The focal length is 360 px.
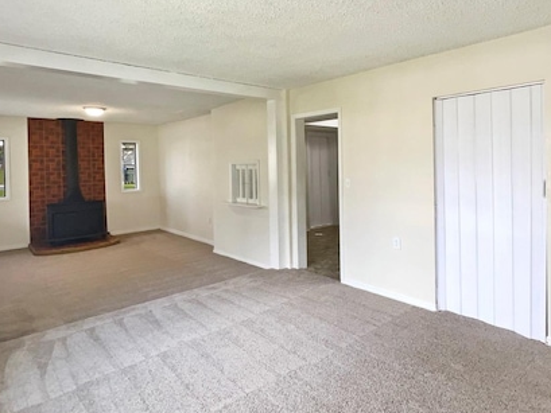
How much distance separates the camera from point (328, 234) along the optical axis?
24.4 feet

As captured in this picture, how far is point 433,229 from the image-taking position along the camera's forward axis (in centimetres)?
333

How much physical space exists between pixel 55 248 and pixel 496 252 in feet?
22.9

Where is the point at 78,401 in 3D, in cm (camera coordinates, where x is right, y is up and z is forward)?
(-115, -114, 245)

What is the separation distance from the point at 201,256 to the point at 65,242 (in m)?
2.94

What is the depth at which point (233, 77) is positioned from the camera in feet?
13.3

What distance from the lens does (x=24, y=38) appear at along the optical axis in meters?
2.80

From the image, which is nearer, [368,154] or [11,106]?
[368,154]

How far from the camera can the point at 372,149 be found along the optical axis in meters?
3.80

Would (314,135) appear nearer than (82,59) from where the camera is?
No

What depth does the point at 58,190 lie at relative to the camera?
7.52 m

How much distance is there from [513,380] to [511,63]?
2279mm

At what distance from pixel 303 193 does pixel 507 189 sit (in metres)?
2.64

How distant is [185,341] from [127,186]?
601 centimetres

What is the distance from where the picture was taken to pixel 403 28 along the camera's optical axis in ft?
8.13

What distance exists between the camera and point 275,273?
4.84m

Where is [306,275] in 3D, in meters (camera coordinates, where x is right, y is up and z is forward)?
(0.43, -0.84, 4.73)

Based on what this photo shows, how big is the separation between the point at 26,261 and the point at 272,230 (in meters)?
4.05

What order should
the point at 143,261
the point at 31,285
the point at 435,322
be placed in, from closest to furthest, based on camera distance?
the point at 435,322, the point at 31,285, the point at 143,261

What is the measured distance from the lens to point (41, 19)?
243 centimetres

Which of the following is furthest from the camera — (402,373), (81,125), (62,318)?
(81,125)

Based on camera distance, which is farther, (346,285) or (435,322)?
(346,285)

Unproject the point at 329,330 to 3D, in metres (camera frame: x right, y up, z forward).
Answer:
(0.48, -1.01, 3.14)
